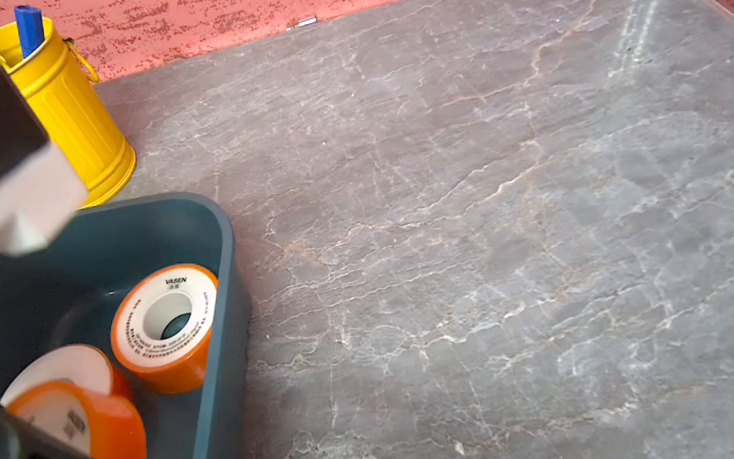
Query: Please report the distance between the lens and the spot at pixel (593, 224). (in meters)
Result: It's 0.286m away.
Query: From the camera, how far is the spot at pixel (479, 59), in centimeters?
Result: Roughly 41.2cm from the viewpoint.
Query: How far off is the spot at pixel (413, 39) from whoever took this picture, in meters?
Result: Its depth is about 0.450m.
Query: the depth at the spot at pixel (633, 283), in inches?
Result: About 10.1in.
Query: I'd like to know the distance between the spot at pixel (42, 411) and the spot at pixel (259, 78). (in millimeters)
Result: Looks like 359mm.
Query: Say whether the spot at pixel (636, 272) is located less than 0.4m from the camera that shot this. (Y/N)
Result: Y
